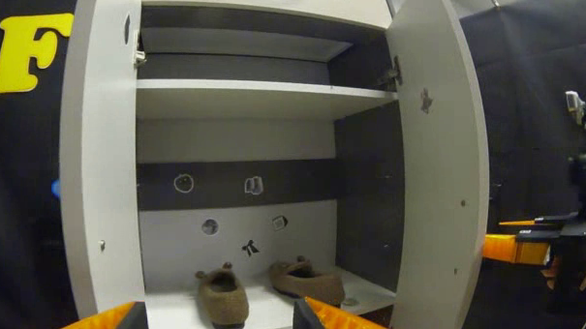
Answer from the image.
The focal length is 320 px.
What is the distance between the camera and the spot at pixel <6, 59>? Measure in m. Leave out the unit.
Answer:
0.631
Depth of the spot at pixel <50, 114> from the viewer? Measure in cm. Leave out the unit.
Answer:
72.1
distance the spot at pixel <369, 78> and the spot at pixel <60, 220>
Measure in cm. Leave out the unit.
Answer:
94.5
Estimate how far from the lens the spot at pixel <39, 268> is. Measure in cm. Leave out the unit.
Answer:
64.4
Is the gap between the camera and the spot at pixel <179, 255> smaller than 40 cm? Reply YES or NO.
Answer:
NO
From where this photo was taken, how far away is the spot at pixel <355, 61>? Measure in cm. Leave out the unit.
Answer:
71.1
